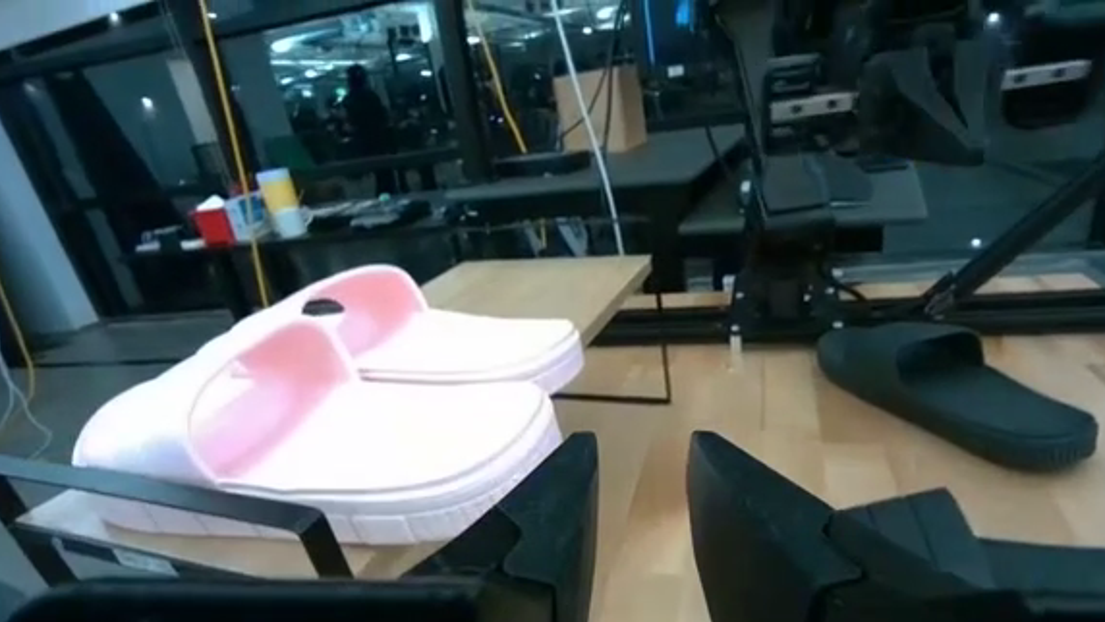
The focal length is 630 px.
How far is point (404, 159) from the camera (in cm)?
328.9
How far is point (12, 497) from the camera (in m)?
0.300
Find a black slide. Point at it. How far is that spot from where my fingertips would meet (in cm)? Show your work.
Where the fingertips would meet: at (645, 463), depth: about 11.0 cm
Black slide: at (910, 366), depth: about 53.3 cm
Forward = object depth - fingertip depth = 53.3 - 11.0 = 42.3 cm
Right of the fingertips: about 26.7 cm
Down from the fingertips: about -0.9 cm
Total distance = sqrt(forward^2 + right^2 + down^2) = sqrt(42.3^2 + 26.7^2 + (-0.9)^2) = 50.0 cm
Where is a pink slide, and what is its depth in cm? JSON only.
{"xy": [398, 454], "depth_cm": 23.9}
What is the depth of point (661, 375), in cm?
66.6
